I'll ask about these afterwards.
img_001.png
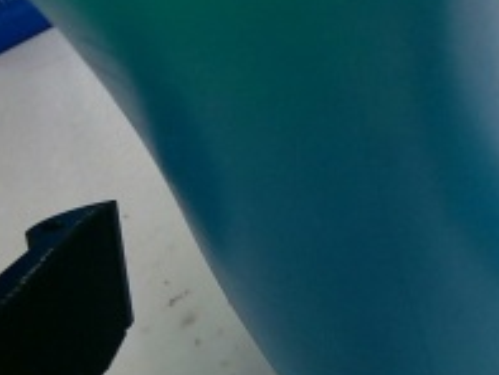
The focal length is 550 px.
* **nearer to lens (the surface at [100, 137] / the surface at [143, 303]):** The surface at [143, 303]
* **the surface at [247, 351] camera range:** 0.172 metres
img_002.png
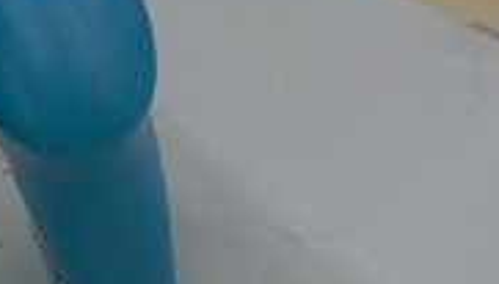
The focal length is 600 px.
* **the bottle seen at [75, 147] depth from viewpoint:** 0.141 metres
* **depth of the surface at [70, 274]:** 0.192 metres
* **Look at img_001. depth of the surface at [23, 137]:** 0.300 metres
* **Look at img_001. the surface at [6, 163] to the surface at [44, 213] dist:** 0.054 metres
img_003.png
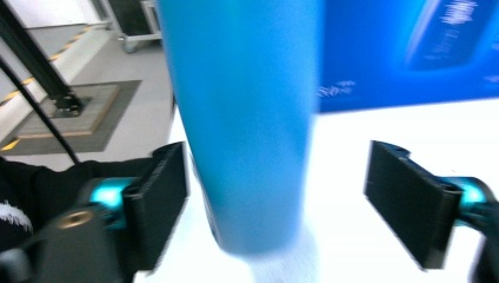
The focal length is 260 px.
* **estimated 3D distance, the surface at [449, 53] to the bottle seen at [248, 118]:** 0.247 metres
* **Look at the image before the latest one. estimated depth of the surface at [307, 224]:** 0.298 metres
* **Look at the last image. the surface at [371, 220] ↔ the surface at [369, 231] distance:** 0.009 metres
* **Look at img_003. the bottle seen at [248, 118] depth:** 0.074 metres
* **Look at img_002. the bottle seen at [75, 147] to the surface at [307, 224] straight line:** 0.177 metres
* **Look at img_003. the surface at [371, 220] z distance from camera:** 0.191 metres
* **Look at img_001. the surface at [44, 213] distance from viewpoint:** 0.251 metres
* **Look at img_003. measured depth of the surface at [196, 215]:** 0.209 metres
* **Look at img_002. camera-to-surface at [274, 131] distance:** 0.338 metres
